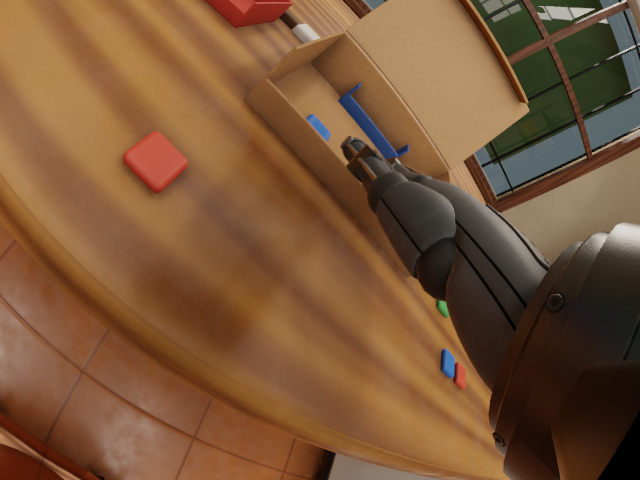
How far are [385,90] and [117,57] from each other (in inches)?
10.93

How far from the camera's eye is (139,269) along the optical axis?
0.367 feet

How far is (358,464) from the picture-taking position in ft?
2.610

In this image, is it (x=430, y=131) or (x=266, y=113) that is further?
(x=430, y=131)

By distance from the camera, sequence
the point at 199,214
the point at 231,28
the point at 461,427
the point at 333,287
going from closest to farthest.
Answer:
1. the point at 199,214
2. the point at 333,287
3. the point at 231,28
4. the point at 461,427

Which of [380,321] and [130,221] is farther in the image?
[380,321]

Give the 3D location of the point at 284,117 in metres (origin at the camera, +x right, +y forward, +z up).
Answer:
(-0.026, 0.205, 0.090)

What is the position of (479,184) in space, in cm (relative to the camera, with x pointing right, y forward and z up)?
(117.3, 194.9, 40.8)

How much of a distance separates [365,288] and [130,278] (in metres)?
0.169

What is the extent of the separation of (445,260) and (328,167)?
0.540 ft

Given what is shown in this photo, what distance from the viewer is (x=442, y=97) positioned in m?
0.310

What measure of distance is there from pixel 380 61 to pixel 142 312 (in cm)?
33.1

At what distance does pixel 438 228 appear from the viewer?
0.079m

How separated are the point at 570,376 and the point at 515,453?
0.060ft

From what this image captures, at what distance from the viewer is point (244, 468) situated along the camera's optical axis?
2.496 feet

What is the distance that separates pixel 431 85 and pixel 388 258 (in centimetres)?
21.4

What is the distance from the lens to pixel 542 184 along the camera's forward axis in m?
1.781

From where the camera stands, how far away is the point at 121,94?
0.417ft

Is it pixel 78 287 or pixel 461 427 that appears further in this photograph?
pixel 461 427

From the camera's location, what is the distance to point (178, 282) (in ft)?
0.406

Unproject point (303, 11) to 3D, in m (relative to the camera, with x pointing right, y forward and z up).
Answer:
(-0.028, 0.395, 0.382)

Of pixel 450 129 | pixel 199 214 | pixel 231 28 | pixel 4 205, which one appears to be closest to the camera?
pixel 4 205

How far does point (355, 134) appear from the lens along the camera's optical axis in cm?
31.7
